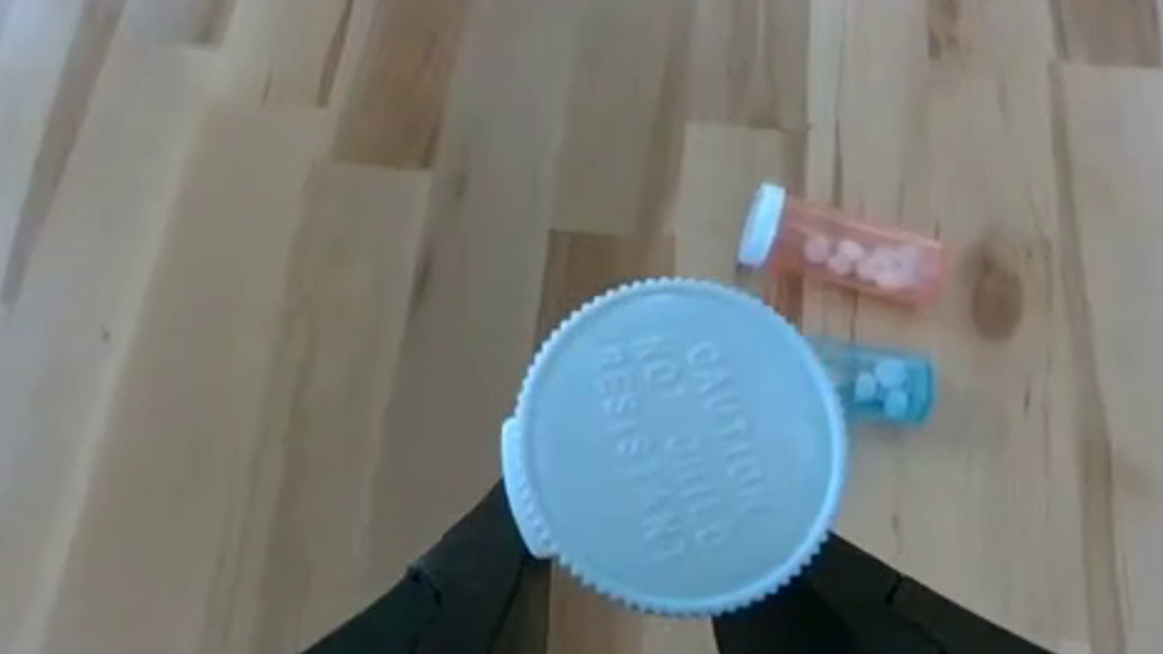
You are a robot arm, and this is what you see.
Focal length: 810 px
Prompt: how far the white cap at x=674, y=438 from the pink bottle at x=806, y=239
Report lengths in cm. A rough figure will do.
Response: 21

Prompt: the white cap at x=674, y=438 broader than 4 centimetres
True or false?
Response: false

